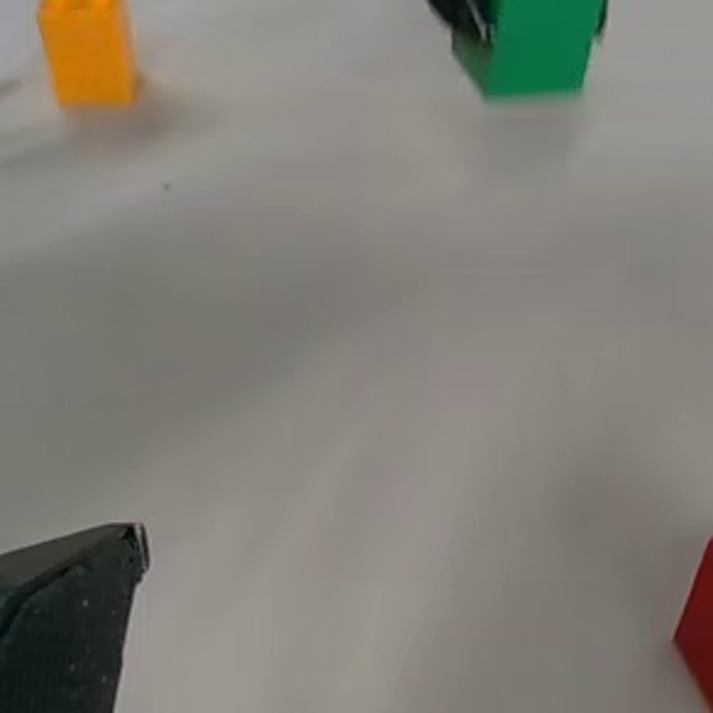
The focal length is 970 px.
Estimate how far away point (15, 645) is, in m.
0.07
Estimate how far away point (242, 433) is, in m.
0.26
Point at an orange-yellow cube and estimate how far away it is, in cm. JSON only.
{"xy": [84, 20], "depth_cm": 36.6}
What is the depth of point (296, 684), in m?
0.21
